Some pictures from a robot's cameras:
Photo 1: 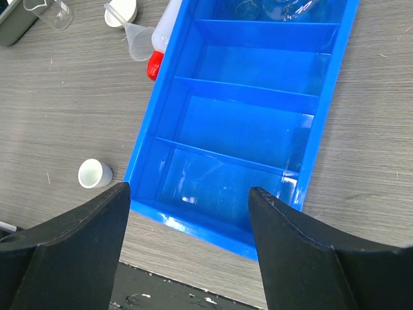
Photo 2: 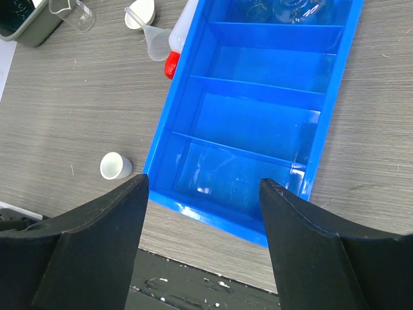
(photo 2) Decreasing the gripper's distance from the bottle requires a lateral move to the right.
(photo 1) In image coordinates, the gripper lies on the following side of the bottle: left.
